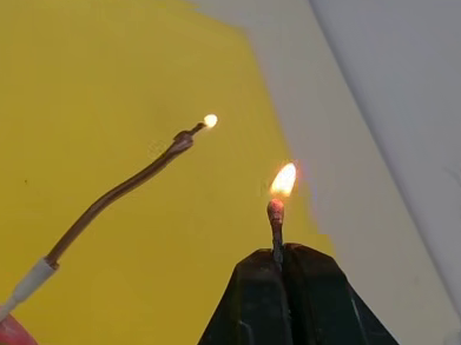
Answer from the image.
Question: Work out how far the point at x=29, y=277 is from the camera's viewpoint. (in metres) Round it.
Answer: I'd estimate 0.13 metres.

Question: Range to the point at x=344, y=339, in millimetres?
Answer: Roughly 64 millimetres from the viewpoint.

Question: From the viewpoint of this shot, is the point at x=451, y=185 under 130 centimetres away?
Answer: Yes.

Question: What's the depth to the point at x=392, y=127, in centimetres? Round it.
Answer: Depth: 66 centimetres.

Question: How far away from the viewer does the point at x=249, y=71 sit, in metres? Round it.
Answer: Around 0.49 metres.

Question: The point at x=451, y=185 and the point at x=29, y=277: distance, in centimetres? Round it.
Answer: Straight line: 55 centimetres.

